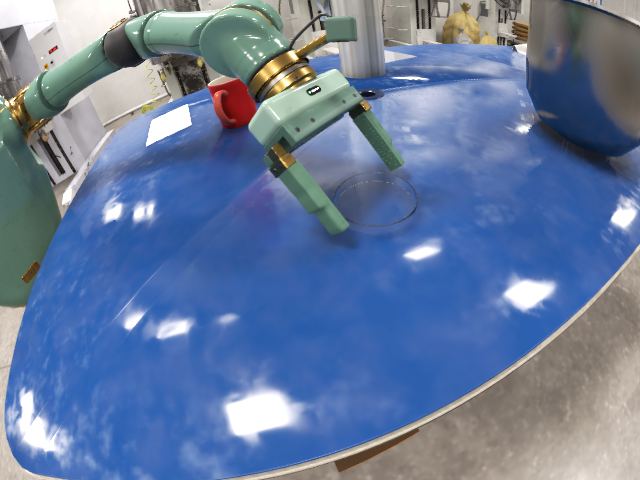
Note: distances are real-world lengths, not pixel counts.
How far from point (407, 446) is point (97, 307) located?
2.929ft

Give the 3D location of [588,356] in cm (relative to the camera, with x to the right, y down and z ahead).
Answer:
(106.1, 46.0, 71.6)

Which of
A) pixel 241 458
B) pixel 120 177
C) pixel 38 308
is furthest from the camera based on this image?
pixel 120 177

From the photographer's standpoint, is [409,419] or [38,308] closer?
[409,419]

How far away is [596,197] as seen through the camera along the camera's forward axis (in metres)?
0.26

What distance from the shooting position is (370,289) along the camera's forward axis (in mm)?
232

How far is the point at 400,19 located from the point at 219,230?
5271 mm

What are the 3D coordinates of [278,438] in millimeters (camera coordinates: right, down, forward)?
(-28, 133, 160)

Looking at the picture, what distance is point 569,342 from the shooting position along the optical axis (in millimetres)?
782

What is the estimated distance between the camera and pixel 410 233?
267mm

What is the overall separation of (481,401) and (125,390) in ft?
3.25

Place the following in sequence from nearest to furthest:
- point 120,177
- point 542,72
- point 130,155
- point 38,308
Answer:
point 38,308
point 542,72
point 120,177
point 130,155

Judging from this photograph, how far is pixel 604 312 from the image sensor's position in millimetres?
803

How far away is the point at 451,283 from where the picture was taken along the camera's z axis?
0.22m

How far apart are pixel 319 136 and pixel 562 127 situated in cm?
40.3

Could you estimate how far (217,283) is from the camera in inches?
10.21

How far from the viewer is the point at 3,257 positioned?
351mm

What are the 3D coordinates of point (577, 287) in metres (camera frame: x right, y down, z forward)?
(0.240, 0.044, 0.190)

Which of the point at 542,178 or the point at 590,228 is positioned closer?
the point at 590,228

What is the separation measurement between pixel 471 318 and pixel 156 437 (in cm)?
26.5

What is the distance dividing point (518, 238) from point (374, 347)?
0.598ft

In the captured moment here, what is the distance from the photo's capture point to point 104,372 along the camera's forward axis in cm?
20.1

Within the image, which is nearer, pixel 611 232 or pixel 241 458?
pixel 241 458
